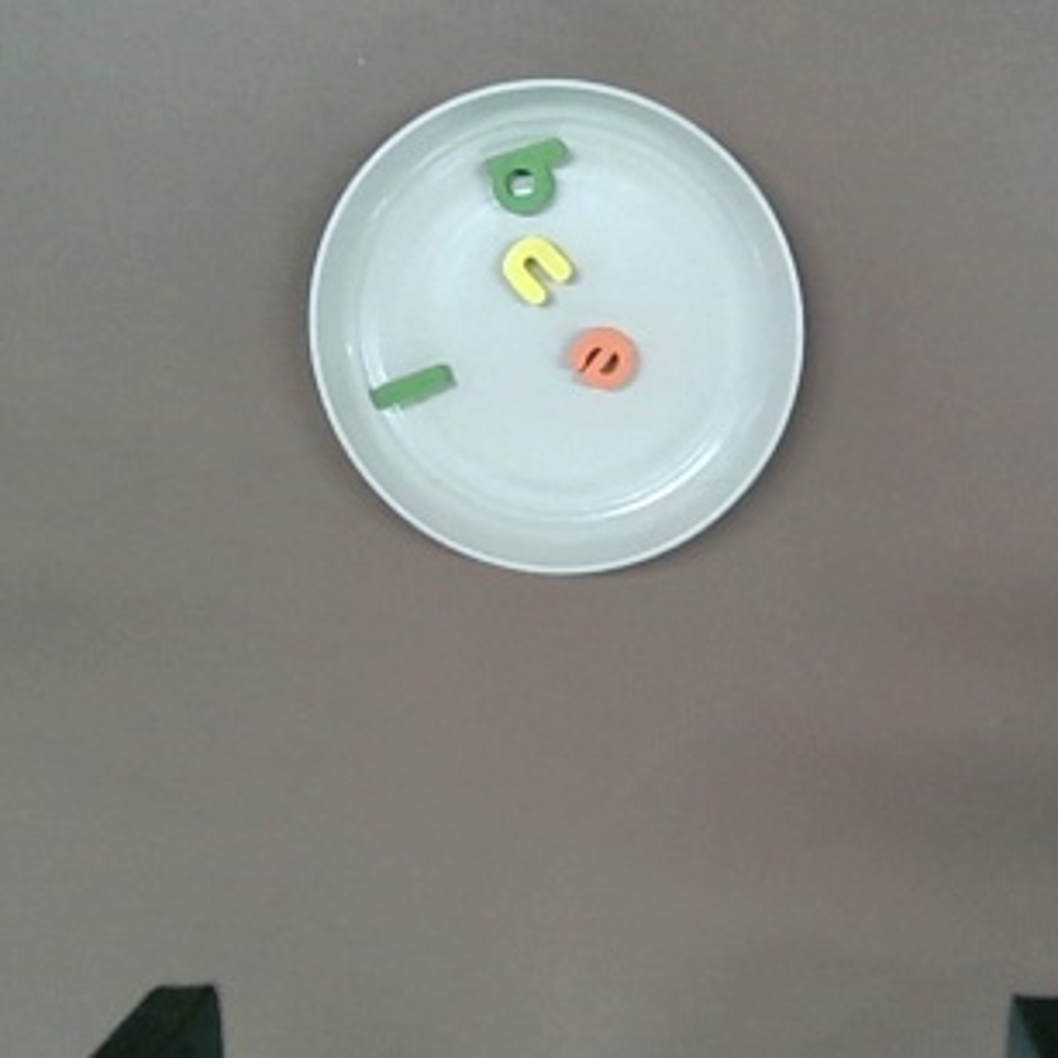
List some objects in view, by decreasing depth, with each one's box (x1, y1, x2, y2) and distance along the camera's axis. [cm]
- white plate: [310, 79, 803, 576], 56.0 cm
- yellow letter: [500, 234, 576, 307], 54.6 cm

